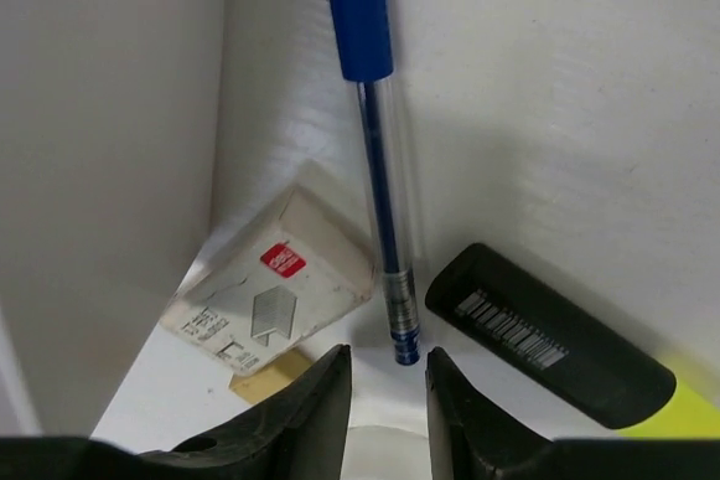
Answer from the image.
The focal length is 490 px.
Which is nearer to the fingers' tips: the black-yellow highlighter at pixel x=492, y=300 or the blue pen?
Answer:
The black-yellow highlighter.
